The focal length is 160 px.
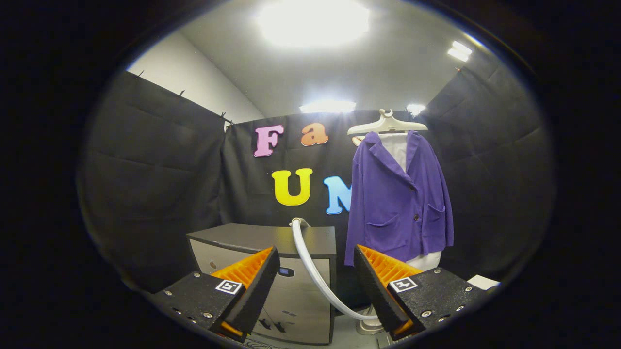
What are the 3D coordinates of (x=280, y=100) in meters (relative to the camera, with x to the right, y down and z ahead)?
(-0.656, -1.736, 2.583)

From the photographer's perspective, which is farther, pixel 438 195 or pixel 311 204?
pixel 311 204

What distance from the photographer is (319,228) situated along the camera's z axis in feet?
2.07

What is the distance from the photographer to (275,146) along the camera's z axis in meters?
1.21

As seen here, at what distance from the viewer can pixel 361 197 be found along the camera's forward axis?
0.54 m

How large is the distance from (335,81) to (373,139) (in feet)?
7.52

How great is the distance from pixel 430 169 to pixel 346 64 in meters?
2.22

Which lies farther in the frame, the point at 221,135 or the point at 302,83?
the point at 302,83

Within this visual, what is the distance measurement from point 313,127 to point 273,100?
191.7 centimetres

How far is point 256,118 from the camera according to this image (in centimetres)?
264.8

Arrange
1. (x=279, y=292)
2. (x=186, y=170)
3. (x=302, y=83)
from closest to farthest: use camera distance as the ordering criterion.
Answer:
(x=279, y=292), (x=186, y=170), (x=302, y=83)

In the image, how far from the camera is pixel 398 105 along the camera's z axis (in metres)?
2.76

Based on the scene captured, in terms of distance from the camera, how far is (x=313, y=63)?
1.64 m

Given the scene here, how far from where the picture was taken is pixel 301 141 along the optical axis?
122.8 cm

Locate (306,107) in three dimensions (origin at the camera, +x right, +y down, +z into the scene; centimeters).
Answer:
(-18.8, -173.3, 293.4)

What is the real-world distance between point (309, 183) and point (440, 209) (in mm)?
859

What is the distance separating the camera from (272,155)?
1.20 metres
